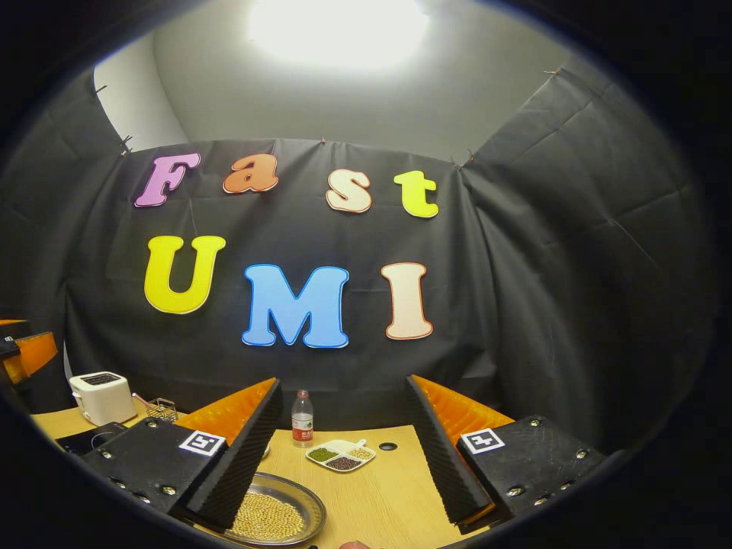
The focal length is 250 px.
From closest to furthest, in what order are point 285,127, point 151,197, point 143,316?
point 143,316 → point 151,197 → point 285,127

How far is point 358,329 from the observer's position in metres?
0.77

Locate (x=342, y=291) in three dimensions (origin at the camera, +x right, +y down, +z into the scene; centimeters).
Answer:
(-7.5, 6.3, 78.9)

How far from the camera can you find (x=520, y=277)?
28.34 inches

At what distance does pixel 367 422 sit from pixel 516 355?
551mm

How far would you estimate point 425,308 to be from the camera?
0.82 meters

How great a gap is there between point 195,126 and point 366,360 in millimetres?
2728

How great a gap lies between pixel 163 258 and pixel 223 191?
0.38m

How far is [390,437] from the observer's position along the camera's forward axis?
606mm

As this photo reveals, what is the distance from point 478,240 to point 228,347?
1005 millimetres

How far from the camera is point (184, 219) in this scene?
713mm

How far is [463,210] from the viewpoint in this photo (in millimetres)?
967

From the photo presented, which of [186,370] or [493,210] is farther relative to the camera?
[493,210]

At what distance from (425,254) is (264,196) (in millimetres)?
654

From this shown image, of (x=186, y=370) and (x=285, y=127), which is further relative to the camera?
(x=285, y=127)

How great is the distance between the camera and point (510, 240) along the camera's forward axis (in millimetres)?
791

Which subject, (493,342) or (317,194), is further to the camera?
(317,194)

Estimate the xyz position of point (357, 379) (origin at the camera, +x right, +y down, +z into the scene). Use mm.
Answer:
(-21, 378, 714)

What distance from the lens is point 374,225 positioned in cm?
88.7

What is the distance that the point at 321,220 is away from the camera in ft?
2.76

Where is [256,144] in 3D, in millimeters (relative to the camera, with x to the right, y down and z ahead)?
(-480, -685, 889)

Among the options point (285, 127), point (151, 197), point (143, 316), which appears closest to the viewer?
point (143, 316)

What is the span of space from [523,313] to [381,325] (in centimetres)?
48.0
